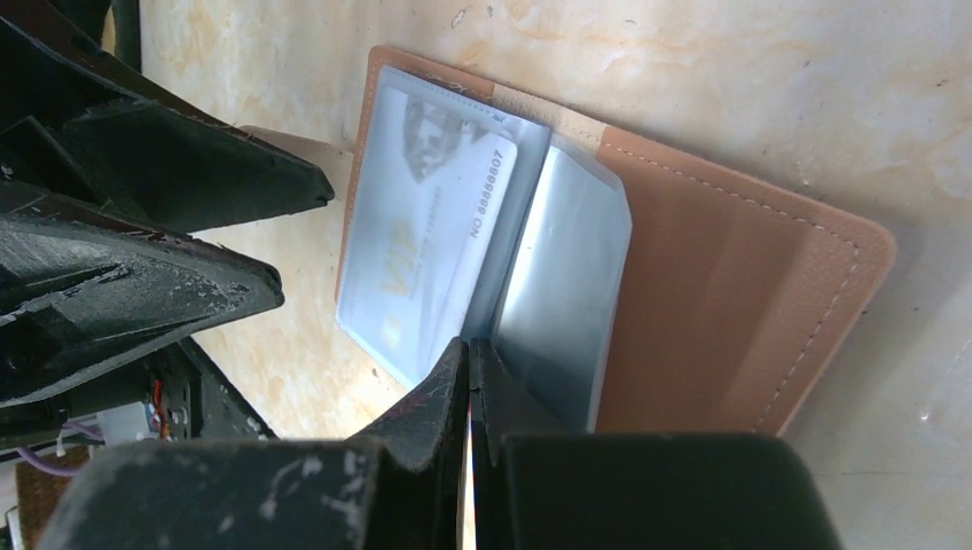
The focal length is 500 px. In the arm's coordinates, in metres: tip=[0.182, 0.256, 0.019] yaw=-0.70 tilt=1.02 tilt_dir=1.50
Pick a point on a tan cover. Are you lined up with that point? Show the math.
Tan cover: at (758, 266)
Where the gripper would land if lowered vertically: (494, 341)
Gap right in the image ≈ 0.075 m
Gap up in the image ≈ 0.029 m
Image right, in the arm's axes = (cos(yaw), sin(yaw)) = (cos(-0.70), sin(-0.70)) = (0.765, -0.644)
Image up, in the arm's axes = (-sin(yaw), cos(yaw)) = (0.644, 0.765)
Move = gap right × image right + gap up × image up = 0.075 × (0.765, -0.644) + 0.029 × (0.644, 0.765) = (0.076, -0.026) m
Target = tip + move = (0.182, 0.256) + (0.076, -0.026) = (0.258, 0.230) m
Distance to move = √(0.076² + (-0.026)²) = 0.080 m
Lined up (within 0.02 m)? 0.080 ≥ 0.02, so no
